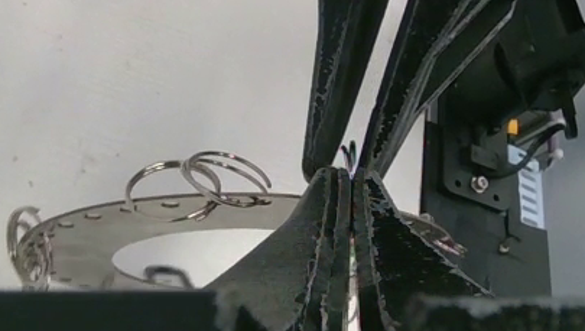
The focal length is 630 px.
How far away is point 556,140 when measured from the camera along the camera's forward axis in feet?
1.886

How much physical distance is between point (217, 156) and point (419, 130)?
178 millimetres

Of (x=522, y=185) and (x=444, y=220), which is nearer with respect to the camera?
(x=444, y=220)

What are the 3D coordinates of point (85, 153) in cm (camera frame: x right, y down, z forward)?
(-12.1, -0.8, 38.8)

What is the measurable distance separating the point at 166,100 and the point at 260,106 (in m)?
0.067

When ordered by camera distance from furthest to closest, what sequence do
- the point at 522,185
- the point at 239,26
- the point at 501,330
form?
the point at 522,185, the point at 239,26, the point at 501,330

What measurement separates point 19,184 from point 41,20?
109mm

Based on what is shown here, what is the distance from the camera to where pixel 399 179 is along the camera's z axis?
19.00 inches

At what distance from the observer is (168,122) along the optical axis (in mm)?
418

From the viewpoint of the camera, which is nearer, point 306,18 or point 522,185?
point 306,18

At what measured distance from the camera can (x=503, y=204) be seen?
517mm

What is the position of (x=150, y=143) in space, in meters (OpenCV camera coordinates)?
(-0.088, -0.015, 0.408)

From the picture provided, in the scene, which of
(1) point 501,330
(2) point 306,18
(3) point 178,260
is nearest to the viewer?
(1) point 501,330

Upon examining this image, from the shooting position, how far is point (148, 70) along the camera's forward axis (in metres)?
0.425

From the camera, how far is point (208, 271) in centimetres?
38.5

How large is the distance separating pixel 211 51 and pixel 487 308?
0.433 m

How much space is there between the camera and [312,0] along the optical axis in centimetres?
51.2

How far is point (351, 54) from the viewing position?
0.483 ft

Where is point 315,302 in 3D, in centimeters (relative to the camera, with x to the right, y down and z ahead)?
(0.3, 1.6, 7.5)

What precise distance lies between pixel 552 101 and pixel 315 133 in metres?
0.372

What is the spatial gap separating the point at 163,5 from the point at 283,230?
0.376 m

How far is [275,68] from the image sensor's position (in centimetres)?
47.0
